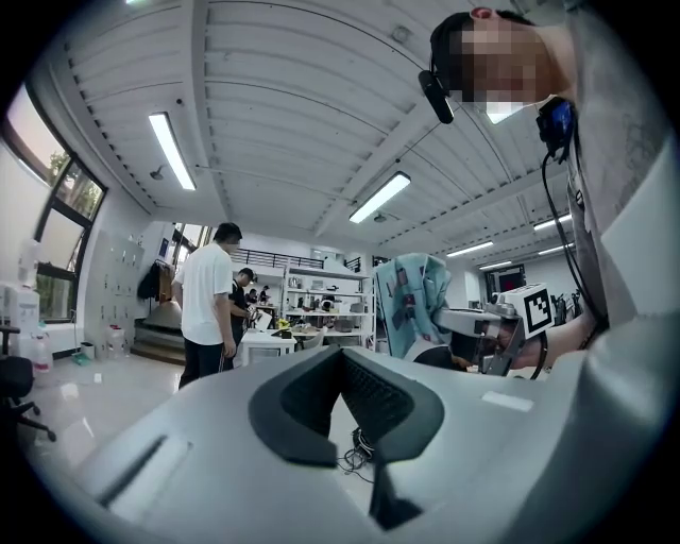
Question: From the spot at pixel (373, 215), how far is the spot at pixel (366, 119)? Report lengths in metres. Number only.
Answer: 1.93

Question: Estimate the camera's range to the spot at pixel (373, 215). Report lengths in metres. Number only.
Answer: 3.08

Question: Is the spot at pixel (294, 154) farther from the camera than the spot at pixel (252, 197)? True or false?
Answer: false

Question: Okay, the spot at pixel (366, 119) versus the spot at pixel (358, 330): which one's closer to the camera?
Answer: spot at pixel (366, 119)

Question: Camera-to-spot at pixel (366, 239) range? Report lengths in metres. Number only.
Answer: 4.33

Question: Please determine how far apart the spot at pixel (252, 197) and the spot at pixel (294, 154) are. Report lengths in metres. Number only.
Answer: 1.29

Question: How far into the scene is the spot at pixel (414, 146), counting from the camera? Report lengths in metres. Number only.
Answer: 1.49

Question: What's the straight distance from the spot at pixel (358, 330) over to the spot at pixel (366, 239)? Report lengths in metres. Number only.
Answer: 2.39

